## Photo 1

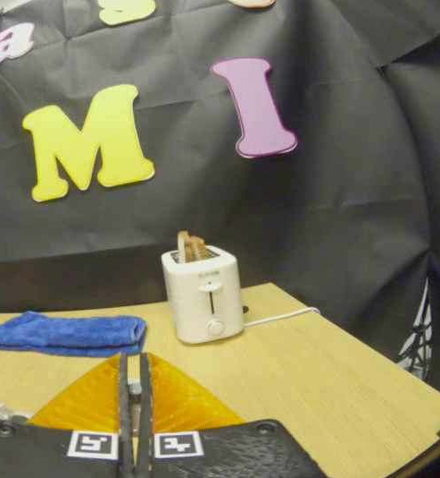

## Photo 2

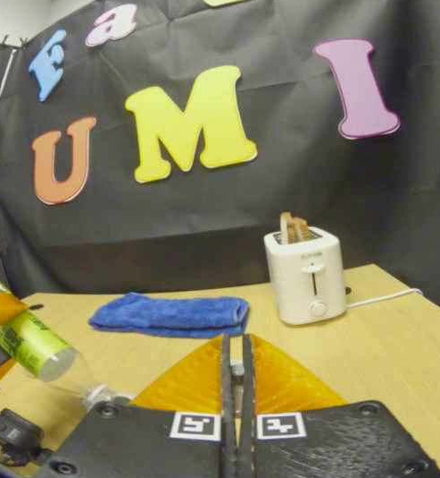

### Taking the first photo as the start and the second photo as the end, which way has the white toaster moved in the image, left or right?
right

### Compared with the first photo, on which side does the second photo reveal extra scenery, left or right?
left

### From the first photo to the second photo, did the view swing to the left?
yes

